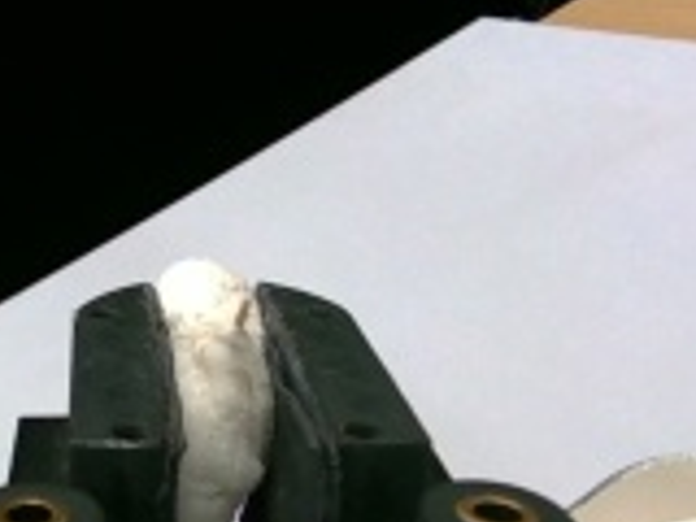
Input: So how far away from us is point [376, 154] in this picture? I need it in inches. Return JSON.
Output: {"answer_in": 20.3}
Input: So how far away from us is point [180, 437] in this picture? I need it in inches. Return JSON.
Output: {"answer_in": 3.6}
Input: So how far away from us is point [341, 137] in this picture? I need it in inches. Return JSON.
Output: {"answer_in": 21.6}
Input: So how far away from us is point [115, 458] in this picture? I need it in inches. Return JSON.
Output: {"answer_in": 3.0}
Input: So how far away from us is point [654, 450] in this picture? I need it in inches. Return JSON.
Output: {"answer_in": 11.8}
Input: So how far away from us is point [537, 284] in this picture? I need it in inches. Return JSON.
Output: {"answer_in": 15.0}
